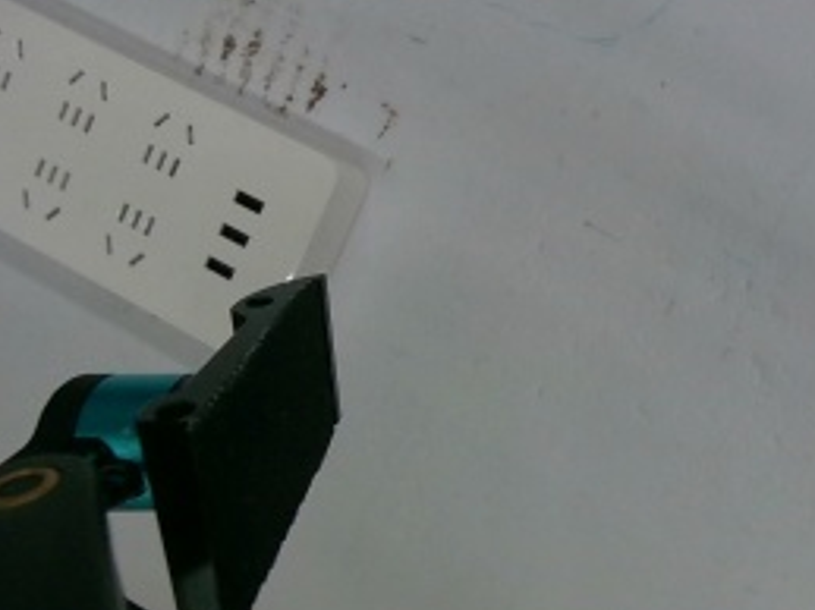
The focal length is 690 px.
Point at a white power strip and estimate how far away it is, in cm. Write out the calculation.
Pixel: (152, 187)
Opposite edges: (49, 254), (141, 64)
Size in pixels = √((141 − 49)² + (254 − 64)²) = 211 px
Actual size ≈ 8.4 cm
Distance = focal length × actual size / size in pixels = 690 × 8.4 / 211 = 27.5 cm
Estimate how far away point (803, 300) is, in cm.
25.5
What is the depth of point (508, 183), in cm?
27.2
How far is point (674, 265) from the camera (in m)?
0.26
